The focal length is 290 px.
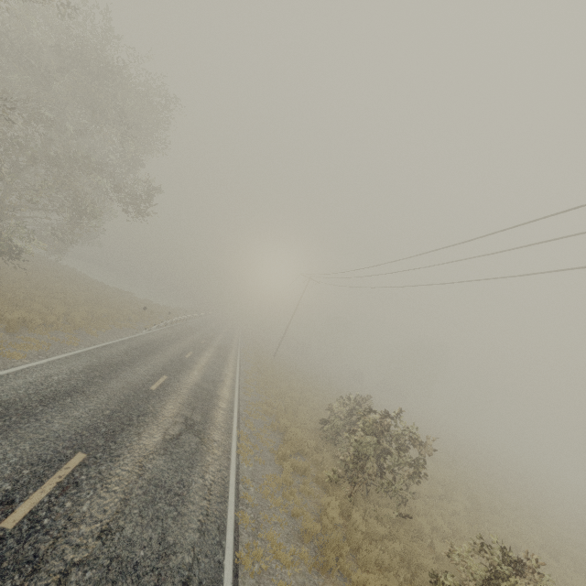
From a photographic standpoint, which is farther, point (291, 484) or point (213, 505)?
point (291, 484)

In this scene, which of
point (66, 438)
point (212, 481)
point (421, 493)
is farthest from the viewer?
point (421, 493)

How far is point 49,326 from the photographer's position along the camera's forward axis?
14.5 metres

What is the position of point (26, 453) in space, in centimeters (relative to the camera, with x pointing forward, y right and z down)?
(590, -537, 323)

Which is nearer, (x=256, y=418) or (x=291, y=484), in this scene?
(x=291, y=484)

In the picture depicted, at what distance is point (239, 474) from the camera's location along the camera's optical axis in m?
8.91

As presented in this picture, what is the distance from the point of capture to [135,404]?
389 inches

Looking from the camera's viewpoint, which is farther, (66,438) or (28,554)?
(66,438)

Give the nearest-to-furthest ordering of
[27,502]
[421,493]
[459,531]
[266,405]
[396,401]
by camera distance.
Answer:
[27,502] < [459,531] < [421,493] < [266,405] < [396,401]

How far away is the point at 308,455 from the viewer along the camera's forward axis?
12562mm

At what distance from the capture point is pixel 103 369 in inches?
458

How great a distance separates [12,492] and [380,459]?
10.4 meters

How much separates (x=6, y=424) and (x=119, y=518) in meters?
3.55

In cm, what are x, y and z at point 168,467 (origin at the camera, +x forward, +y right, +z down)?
(746, -316, 444)

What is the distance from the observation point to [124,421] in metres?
8.54

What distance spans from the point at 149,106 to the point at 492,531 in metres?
31.9

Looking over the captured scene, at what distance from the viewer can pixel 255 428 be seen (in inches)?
521

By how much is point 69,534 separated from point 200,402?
7.96 m

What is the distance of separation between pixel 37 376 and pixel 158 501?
6.06 metres

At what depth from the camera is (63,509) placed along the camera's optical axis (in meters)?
5.07

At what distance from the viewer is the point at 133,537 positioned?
515cm

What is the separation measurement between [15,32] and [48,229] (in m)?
12.1
